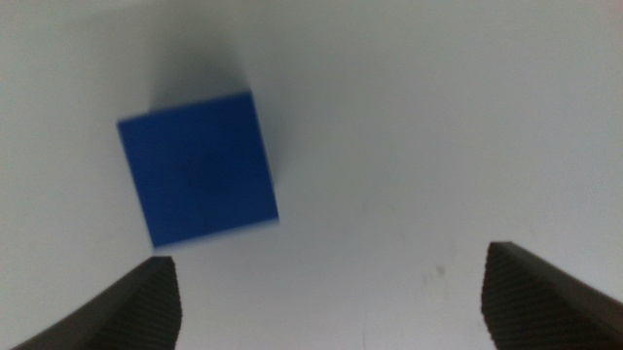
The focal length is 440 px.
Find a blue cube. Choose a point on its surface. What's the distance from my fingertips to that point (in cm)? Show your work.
Where the fingertips would meet: at (330, 283), depth ≈ 11.9 cm
Blue cube: at (193, 146), depth ≈ 15.9 cm
Forward = object depth - fingertip depth = 15.9 - 11.9 = 4.0 cm
Right of the fingertips ≈ -4.8 cm
Down from the fingertips ≈ -4.0 cm
Total distance = sqrt(forward^2 + right^2 + down^2) = sqrt(4.0^2 + (-4.8)^2 + (-4.0)^2) = 7.4 cm
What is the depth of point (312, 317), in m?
0.246
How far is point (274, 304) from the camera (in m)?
0.241
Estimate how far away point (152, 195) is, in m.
0.160
